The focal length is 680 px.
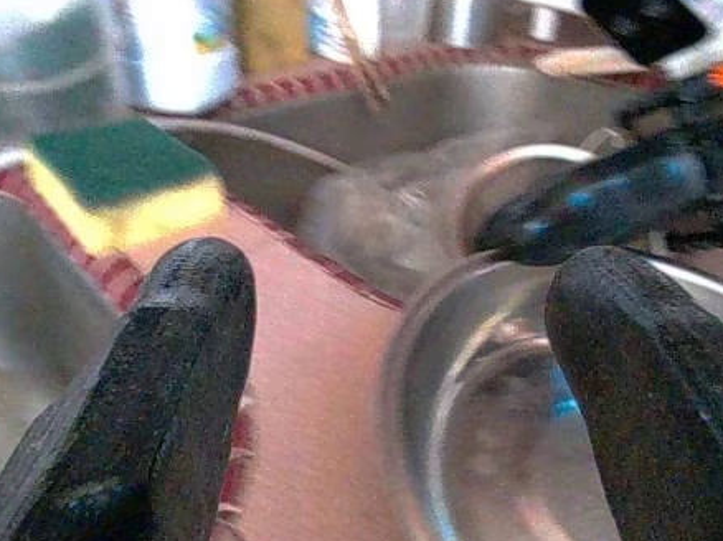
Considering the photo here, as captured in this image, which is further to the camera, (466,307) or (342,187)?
(342,187)

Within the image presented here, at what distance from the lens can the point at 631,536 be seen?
0.269 feet

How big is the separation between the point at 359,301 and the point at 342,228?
0.740 ft

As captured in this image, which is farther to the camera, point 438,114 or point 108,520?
point 438,114

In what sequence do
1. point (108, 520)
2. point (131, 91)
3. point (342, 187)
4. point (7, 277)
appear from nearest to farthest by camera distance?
point (108, 520) → point (7, 277) → point (131, 91) → point (342, 187)

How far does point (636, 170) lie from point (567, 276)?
0.133 meters

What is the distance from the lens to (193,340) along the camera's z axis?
2.99 inches

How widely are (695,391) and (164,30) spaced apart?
426mm

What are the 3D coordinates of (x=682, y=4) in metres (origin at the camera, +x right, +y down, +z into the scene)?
(0.107, -0.088, 0.216)

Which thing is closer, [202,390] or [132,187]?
[202,390]

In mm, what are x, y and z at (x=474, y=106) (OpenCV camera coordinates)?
(112, -163, 652)

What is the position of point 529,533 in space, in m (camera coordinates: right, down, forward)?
(0.044, 0.069, 0.180)

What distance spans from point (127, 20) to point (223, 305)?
15.67 inches

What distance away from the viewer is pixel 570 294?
101 millimetres

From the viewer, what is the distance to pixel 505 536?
0.176 meters

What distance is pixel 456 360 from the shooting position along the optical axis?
217 millimetres

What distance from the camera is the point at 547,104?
638 mm

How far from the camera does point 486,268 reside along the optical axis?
0.227 metres

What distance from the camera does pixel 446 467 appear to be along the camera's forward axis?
0.188 metres

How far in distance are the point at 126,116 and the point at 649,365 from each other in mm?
400

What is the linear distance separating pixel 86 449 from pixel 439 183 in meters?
0.532

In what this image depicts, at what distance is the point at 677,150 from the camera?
21.2 centimetres

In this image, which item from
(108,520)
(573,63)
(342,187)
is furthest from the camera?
(573,63)
